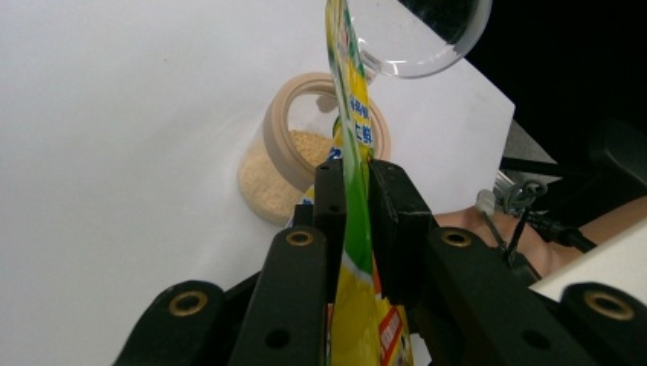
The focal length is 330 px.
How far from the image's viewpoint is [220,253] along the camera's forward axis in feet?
0.773

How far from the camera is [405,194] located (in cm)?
8.7

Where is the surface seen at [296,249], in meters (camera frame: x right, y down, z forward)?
(-0.006, 0.014, 0.072)

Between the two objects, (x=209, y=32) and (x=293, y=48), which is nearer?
(x=209, y=32)

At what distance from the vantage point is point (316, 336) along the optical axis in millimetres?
51

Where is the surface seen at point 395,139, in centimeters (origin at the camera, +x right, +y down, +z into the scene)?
(7.5, -4.5, 34.3)

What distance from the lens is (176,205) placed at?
233 mm

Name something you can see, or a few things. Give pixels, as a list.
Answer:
- round jar (305,156)

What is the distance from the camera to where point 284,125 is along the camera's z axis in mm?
184

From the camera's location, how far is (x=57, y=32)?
0.237 m

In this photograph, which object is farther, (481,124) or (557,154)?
(557,154)

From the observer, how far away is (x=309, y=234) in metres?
0.077

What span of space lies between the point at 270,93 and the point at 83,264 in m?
0.191

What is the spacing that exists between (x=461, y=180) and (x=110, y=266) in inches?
13.06

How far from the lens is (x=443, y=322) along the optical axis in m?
0.072

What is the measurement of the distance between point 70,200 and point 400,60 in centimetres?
22.4

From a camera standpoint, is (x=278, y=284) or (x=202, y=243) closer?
(x=278, y=284)

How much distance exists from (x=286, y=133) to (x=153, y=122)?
0.125m
